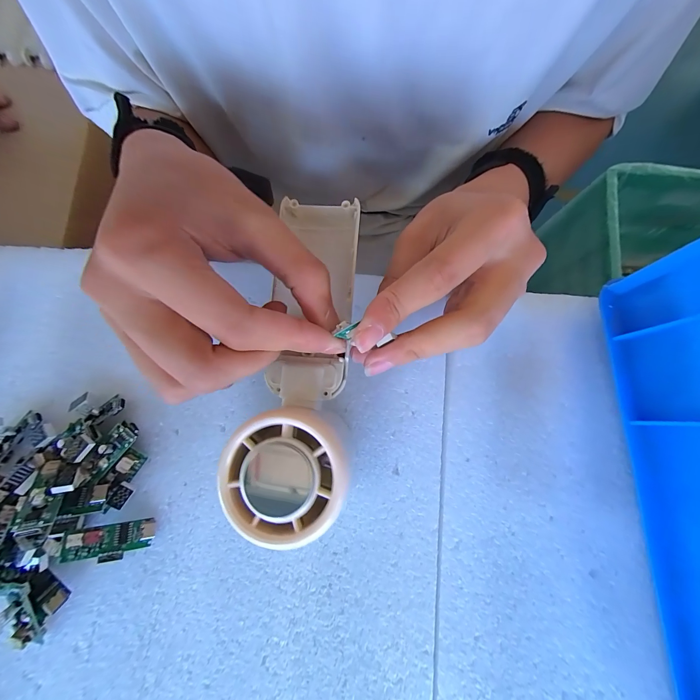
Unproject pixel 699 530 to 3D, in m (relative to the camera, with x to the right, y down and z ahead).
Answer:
(0.174, 0.090, 0.156)

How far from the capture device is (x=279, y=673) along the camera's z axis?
162 mm

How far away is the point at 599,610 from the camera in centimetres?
17.0

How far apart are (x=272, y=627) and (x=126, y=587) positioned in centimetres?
8.3

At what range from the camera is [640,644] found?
0.166m

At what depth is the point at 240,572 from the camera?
17.0 centimetres

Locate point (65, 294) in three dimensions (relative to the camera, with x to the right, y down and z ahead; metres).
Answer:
(-0.188, -0.037, 0.206)

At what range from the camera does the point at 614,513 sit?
0.583 feet

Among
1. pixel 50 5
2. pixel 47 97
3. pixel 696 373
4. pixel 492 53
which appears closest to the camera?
pixel 696 373

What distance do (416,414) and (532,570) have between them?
0.340 ft

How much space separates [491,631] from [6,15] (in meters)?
0.848

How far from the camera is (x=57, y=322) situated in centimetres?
20.2

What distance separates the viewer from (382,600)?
0.167 metres

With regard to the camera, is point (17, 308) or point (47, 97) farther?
point (47, 97)

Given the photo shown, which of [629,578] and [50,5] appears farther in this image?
[50,5]

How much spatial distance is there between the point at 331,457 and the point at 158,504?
120 mm

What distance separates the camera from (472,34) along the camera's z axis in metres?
0.167

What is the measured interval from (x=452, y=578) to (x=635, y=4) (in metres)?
0.335

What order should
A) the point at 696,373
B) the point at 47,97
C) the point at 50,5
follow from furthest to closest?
the point at 47,97 > the point at 50,5 > the point at 696,373

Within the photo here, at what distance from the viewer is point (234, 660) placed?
0.533 ft

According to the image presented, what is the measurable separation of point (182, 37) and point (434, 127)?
169 mm

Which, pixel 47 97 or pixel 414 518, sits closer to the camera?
pixel 414 518

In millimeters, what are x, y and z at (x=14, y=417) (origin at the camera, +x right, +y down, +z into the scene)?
(-200, 40, 187)
